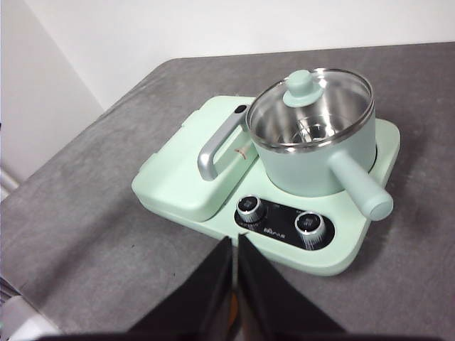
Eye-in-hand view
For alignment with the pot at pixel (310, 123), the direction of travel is right.
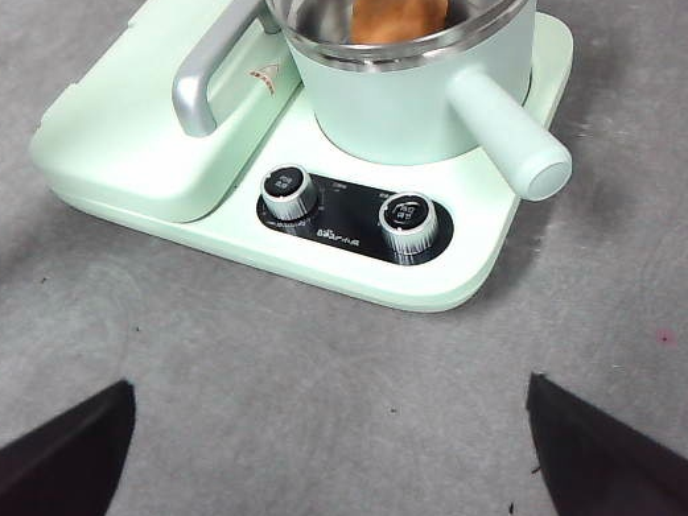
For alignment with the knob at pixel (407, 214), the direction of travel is right.
